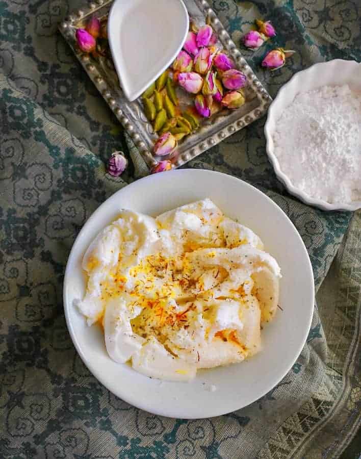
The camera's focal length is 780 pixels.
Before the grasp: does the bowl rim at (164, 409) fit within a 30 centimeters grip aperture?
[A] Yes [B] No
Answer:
[A] Yes
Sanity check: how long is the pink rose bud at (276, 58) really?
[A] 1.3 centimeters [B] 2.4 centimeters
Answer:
[B] 2.4 centimeters
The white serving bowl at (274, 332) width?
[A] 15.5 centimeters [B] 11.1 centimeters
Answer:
[A] 15.5 centimeters
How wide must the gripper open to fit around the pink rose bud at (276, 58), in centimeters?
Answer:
1.3 centimeters
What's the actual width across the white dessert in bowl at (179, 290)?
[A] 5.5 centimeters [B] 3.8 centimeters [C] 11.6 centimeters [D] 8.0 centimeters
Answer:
[C] 11.6 centimeters
